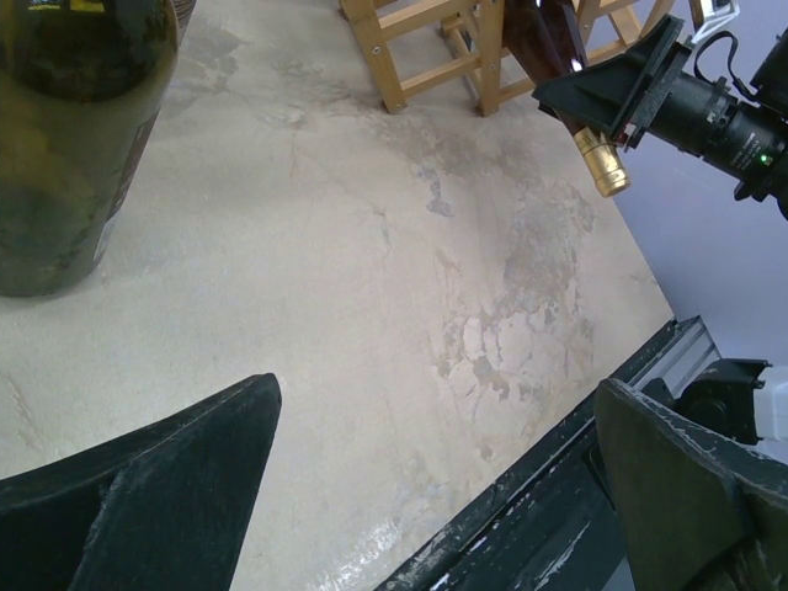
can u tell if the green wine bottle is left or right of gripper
left

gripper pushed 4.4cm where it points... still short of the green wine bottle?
Yes

